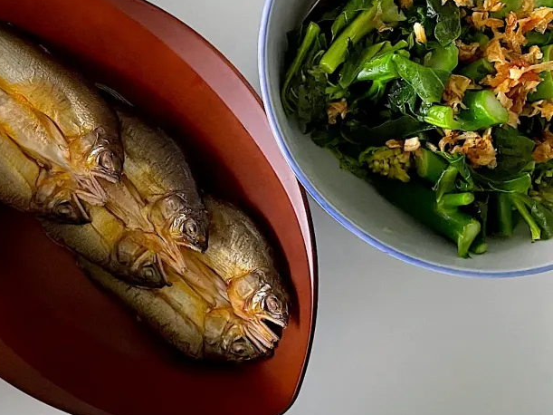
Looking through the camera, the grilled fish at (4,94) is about 589 millimetres away.
